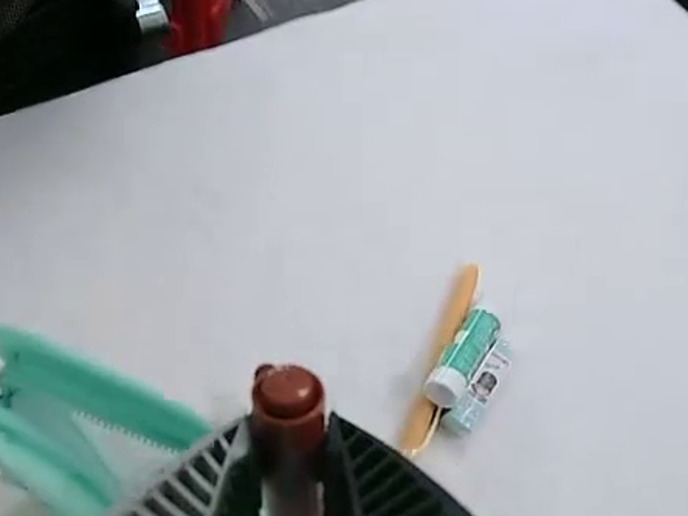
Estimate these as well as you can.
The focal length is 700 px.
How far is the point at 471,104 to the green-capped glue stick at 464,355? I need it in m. 0.211
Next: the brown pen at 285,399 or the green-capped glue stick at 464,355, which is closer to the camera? brown pen
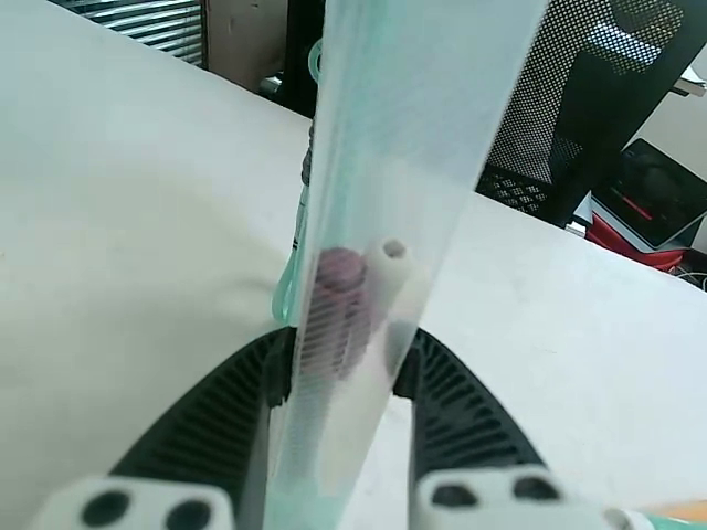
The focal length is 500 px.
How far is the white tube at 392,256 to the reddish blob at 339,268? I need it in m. 0.012
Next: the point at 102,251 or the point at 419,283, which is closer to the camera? point at 419,283
